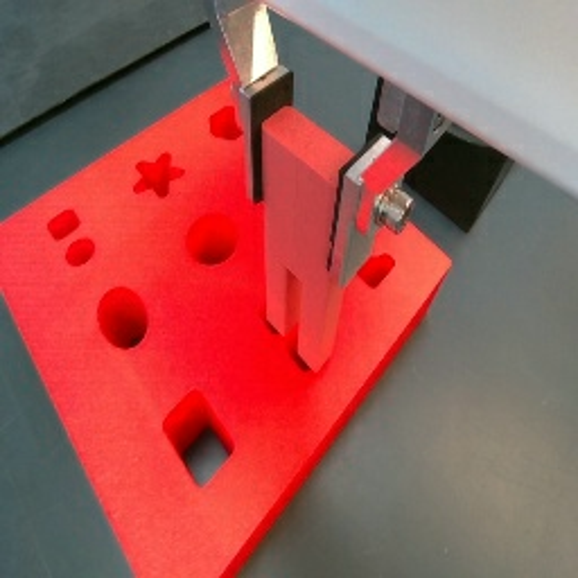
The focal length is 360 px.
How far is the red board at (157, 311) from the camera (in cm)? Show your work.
Real size ≈ 23.8 cm
Edges: (24, 210), (328, 441)
Size in pixels = sqrt((328 - 24)^2 + (441 - 210)^2) = 382 px
Depth = focal length * real size / size in pixels = 360 * 23.8 / 382 = 22.4 cm
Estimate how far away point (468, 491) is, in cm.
22.4
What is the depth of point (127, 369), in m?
0.200
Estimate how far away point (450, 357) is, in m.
0.264
